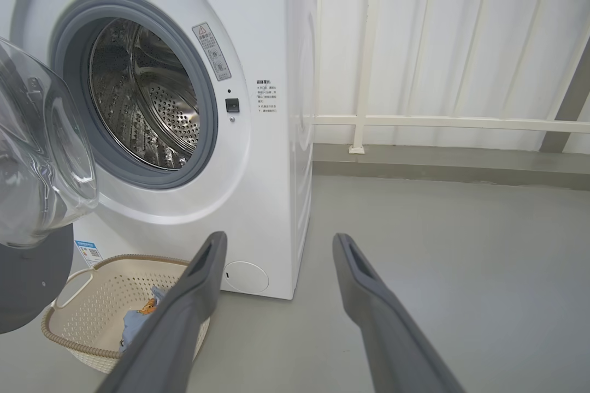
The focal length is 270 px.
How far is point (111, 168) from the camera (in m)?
0.561
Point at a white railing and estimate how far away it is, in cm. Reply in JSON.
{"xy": [441, 123], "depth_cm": 113.5}
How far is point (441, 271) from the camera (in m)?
0.695
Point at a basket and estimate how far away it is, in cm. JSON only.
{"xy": [86, 305], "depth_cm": 56.9}
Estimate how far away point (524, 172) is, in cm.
102.2
